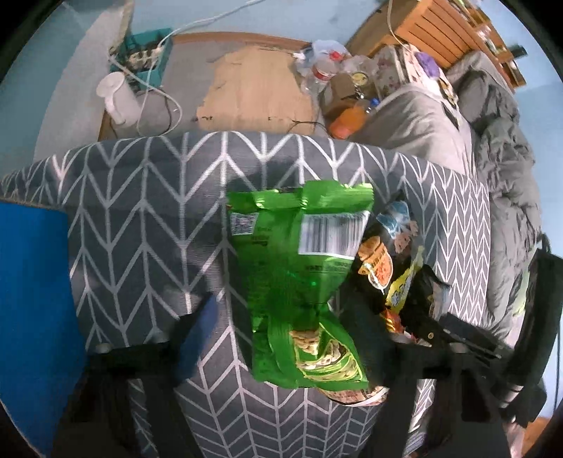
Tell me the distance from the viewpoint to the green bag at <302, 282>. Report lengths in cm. about 9.0cm
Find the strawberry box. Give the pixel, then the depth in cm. I can't see the strawberry box here.
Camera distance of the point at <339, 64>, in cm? about 68.2cm
